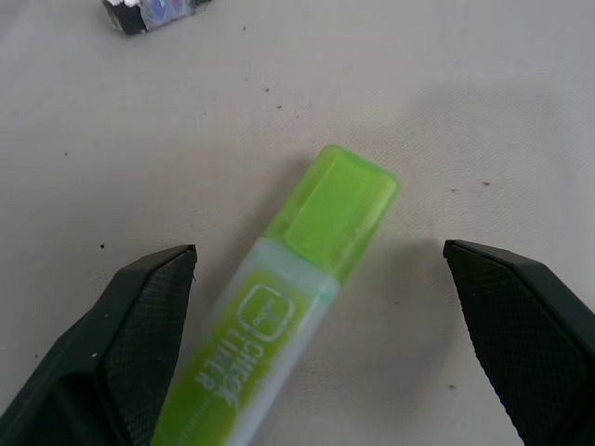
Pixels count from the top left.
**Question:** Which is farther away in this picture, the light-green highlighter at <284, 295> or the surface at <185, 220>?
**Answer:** It would be the surface at <185, 220>.

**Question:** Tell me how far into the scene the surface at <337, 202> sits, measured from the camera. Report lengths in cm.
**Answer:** About 9.3 cm.

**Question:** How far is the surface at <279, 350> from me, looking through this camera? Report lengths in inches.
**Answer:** About 3.2 in.

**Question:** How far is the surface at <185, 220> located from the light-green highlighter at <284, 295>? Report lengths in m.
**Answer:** roughly 0.043 m

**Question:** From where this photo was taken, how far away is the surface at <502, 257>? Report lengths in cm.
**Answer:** I'd say 7.7 cm.

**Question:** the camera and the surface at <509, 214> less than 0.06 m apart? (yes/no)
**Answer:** no

